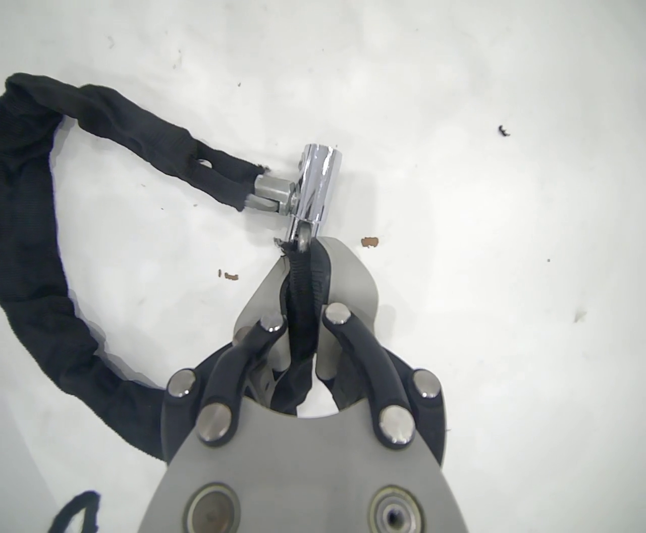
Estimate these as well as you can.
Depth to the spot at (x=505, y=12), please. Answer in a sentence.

In this image, the depth of the spot at (x=505, y=12) is roughly 104 mm.

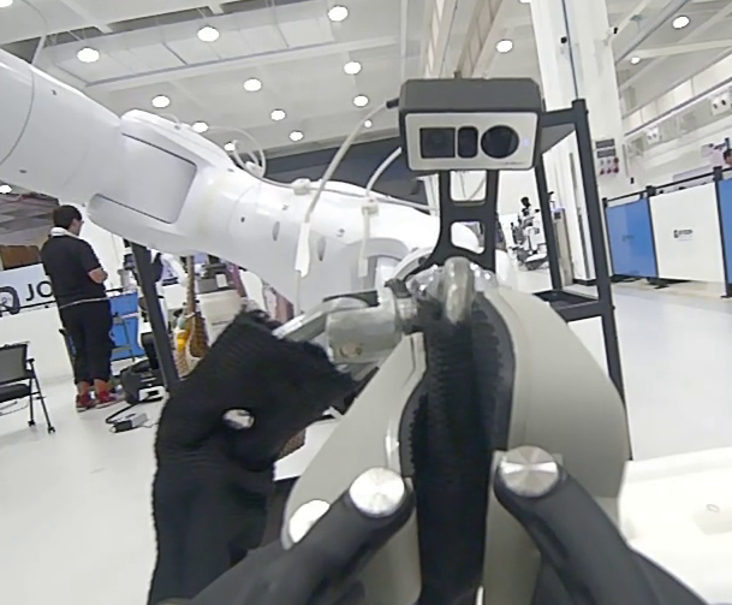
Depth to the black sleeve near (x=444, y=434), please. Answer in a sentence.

In this image, the depth of the black sleeve near (x=444, y=434) is roughly 122 mm.

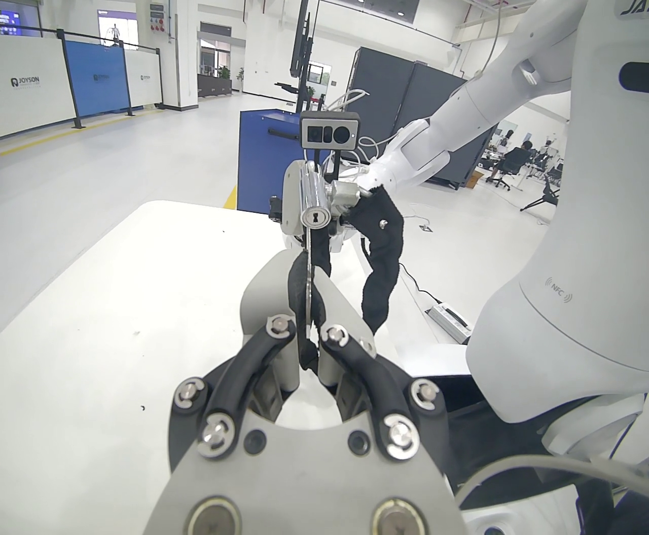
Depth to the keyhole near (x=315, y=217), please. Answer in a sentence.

In this image, the depth of the keyhole near (x=315, y=217) is roughly 151 mm.

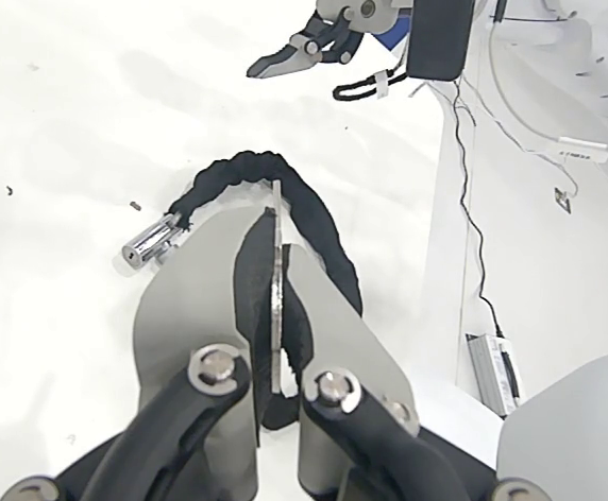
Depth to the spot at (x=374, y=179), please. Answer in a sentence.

In this image, the depth of the spot at (x=374, y=179) is roughly 593 mm.

